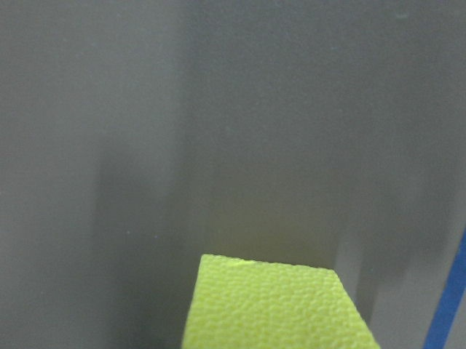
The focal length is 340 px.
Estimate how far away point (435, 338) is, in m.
0.163
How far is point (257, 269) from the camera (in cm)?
14.5
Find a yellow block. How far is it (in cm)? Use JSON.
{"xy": [251, 305], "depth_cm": 11.8}
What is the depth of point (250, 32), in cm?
13.3
